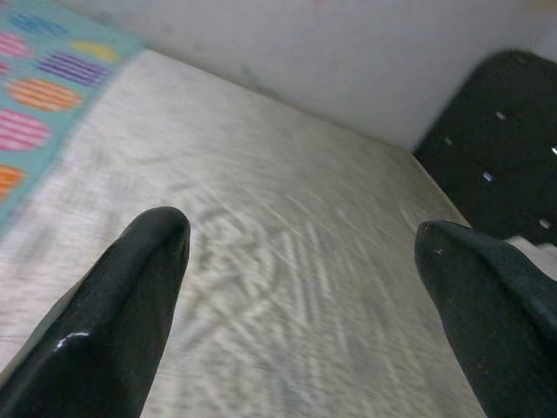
Distance of the point at x=211, y=144 from the lens? Use m. Roughly is fine. Use a full sentence.
=> The camera is separated from the point at x=211, y=144 by 0.89 m.
Does the point at x=95, y=183 lie farther from the camera than the point at x=12, y=297?
=> Yep.
Distance of the point at x=298, y=303 from camera < 0.34 m?
=> Nope.
Range to the point at x=121, y=278? Use m. Roughly is fine. Use a full sentence.
=> From where the picture was taken, the point at x=121, y=278 is about 0.07 m away.
How much distance separates the camera from the point at x=526, y=286? Use m. Roughly is fine. Use a full sentence.
=> The distance between the lens and the point at x=526, y=286 is 0.07 m.
So how far is the point at x=121, y=278 from the point at x=12, y=297? Use m. Roughly is fine. Use a full sentence.
=> The point at x=121, y=278 and the point at x=12, y=297 are 0.45 m apart.
the depth at the point at x=347, y=275? Use m. Roughly is fine. Use a full sentence.
=> Along the camera's viewing axis, the point at x=347, y=275 is 0.72 m out.
